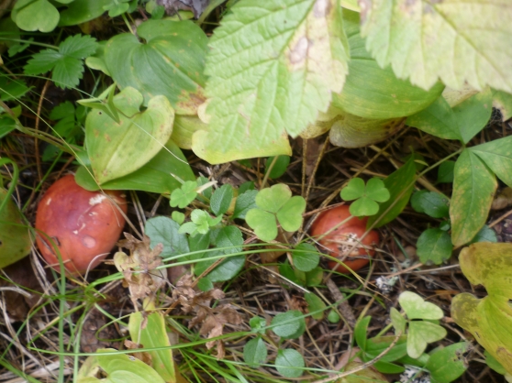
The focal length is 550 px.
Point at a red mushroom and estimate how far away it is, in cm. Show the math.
Location: (79, 224)
Edge pixels: (43, 257), (116, 191)
Apparent size = √((116 - 43)² + (257 - 191)²) = 98 px
Physical size ≈ 5.4 cm
Distance from the camera = focal length × physical size / apparent size = 550 × 5.4 / 98 = 30.3 cm
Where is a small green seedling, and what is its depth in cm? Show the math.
Location: (275, 212)
Edge pixels: (252, 228), (299, 196)
Apparent size = √((299 - 252)² + (228 - 196)²) = 57 px
Physical size ≈ 2.9 cm
Distance from the camera = focal length × physical size / apparent size = 550 × 2.9 / 57 = 28.0 cm
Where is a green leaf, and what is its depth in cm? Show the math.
Location: (376, 83)
Edge pixels: (343, 10), (407, 115)
Apparent size = √((407 - 343)² + (115 - 10)²) = 123 px
Physical size ≈ 5.6 cm
Distance from the camera = focal length × physical size / apparent size = 550 × 5.6 / 123 = 25.0 cm
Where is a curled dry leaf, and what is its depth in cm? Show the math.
Location: (205, 311)
Edge pixels: (180, 279), (224, 355)
Apparent size = √((224 - 180)² + (355 - 279)²) = 88 px
Physical size ≈ 4.5 cm
Distance from the camera = focal length × physical size / apparent size = 550 × 4.5 / 88 = 28.1 cm
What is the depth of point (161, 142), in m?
0.294
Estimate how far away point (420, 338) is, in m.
0.279
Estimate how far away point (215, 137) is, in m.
0.231
